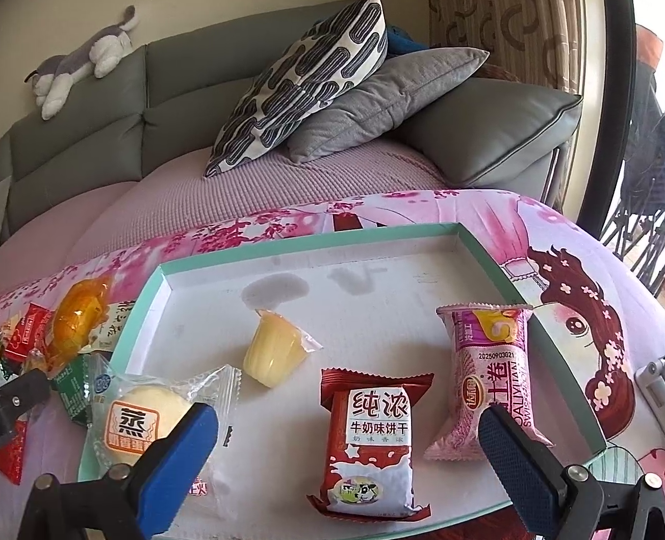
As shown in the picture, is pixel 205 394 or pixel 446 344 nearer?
pixel 205 394

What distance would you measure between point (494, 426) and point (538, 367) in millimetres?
110

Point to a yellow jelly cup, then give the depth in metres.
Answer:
(273, 349), 0.172 metres

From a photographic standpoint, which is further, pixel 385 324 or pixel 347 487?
pixel 385 324

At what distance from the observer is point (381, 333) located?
216 millimetres

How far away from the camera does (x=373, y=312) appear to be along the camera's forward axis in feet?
0.764

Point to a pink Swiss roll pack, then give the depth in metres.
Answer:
(490,377), 0.135 metres

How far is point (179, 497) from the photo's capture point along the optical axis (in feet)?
0.216

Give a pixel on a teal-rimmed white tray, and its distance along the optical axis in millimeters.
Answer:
(551, 352), 156 millimeters

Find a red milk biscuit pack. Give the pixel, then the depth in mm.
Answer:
[369, 443], 127 mm

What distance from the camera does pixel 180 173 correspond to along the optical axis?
23.54 inches

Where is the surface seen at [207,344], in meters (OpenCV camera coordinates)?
(-0.096, 0.055, 0.221)

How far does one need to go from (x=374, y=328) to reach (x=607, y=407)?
18.4 cm

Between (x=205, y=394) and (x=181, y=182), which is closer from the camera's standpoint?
(x=205, y=394)

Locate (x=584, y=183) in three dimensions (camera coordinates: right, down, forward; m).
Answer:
(0.726, -0.288, 0.679)

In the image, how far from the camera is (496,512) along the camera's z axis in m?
0.106

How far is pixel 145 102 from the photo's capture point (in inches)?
33.97

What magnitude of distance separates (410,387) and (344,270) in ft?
0.467

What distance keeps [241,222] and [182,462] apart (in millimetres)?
328

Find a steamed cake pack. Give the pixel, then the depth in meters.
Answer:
(149, 420), 0.119 meters

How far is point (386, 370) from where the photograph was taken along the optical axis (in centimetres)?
18.9

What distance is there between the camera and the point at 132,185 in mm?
836
